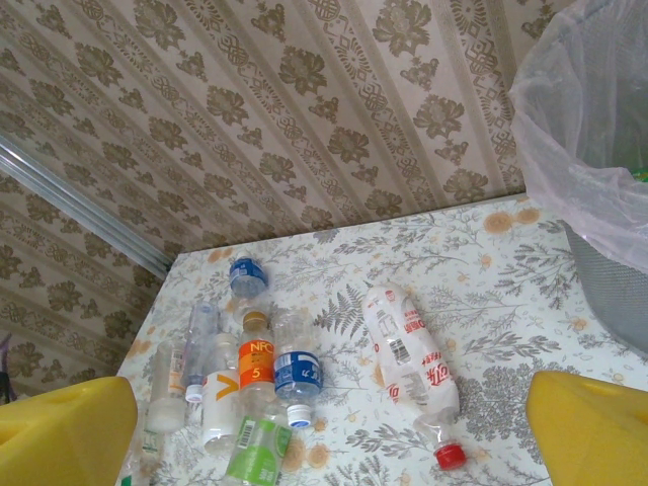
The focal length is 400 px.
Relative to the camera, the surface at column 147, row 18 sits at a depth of 50.6 cm.
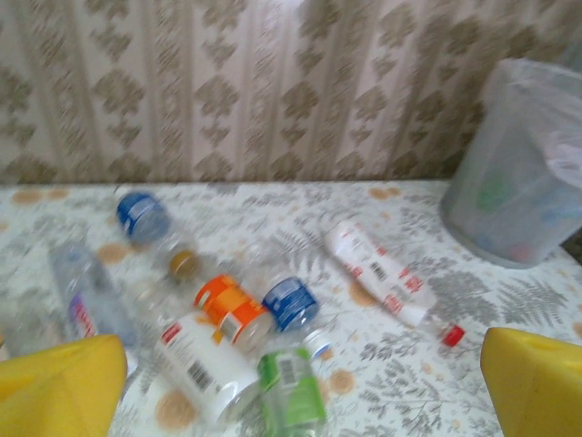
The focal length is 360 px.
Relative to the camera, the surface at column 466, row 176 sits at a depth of 62.8 cm.
